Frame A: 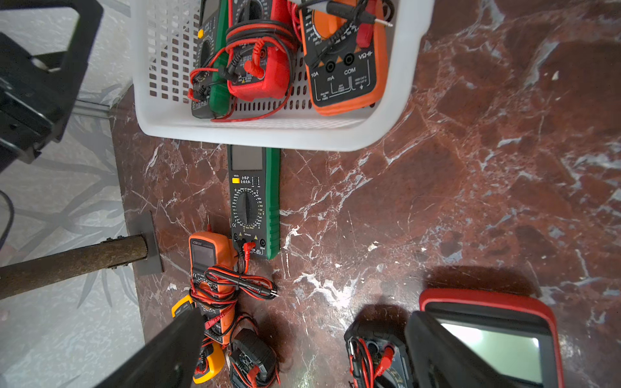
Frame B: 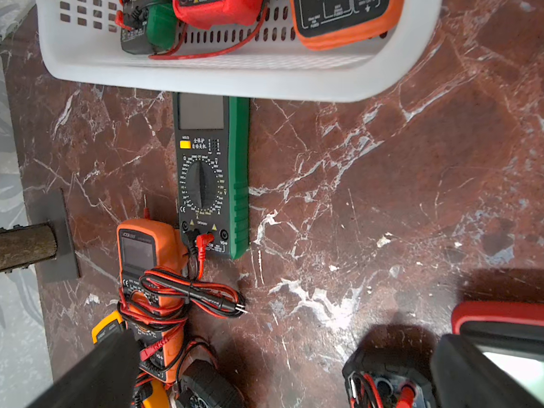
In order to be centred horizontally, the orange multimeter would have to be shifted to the right.
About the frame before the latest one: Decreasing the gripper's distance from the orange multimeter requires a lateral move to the left.
